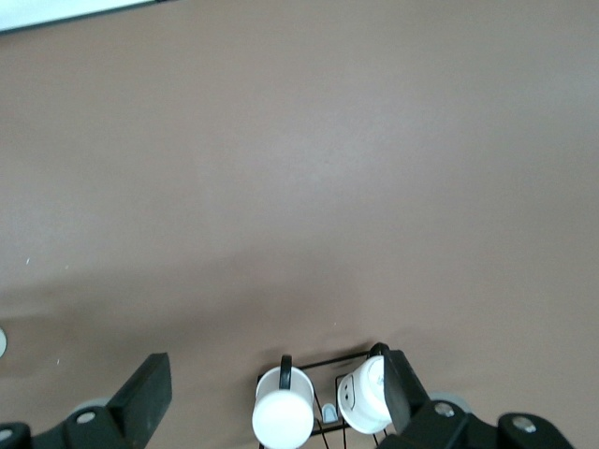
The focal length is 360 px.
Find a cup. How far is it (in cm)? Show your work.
Location: (284, 412)
Opposite edges: (255, 401), (311, 403)
Size in the image = sqrt((311 - 255)^2 + (403 - 401)^2) = 56 px
Actual size ≈ 8.0 cm
Depth = focal length * actual size / size in the image = 360 * 8.0 / 56 = 51.4 cm
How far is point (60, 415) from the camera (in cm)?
63.9
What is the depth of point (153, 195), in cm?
61.0
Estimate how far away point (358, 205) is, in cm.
62.5
